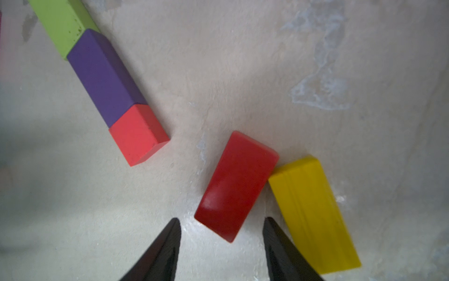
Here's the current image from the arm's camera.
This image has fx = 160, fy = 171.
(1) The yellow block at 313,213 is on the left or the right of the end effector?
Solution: right
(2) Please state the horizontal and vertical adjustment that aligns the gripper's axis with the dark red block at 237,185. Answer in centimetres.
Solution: 0.9 to the right, then 2.2 up
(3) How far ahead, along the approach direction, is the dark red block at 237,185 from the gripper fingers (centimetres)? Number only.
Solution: 1.2
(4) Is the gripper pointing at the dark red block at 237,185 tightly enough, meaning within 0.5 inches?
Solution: No.
